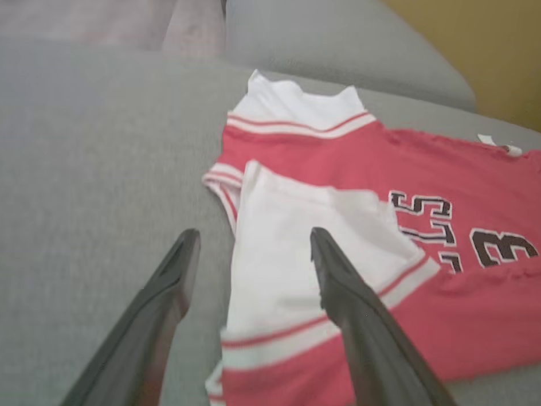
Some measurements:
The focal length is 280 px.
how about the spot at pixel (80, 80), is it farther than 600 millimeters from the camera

No

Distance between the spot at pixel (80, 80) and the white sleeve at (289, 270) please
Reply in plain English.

268 millimeters

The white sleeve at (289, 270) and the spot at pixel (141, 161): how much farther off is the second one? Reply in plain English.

It's 33 millimeters deeper.

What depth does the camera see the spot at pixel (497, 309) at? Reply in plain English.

Estimated at 191 millimeters.

